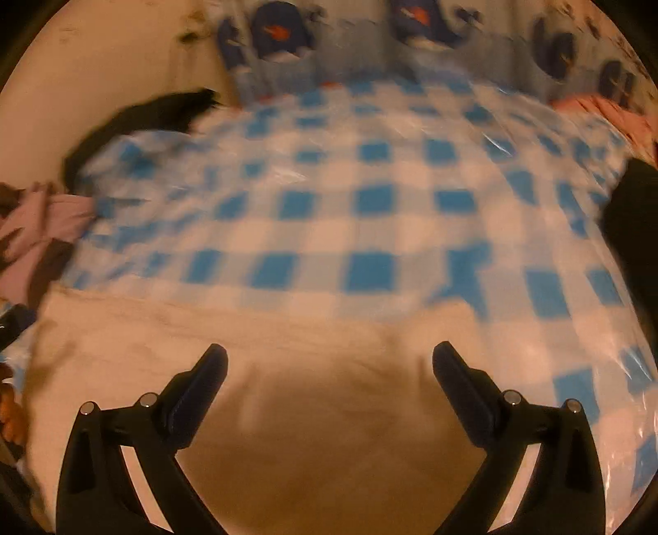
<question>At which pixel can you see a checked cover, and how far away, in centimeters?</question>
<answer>(370, 198), 33.3 cm</answer>
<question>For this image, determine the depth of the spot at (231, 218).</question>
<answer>36.6 cm</answer>
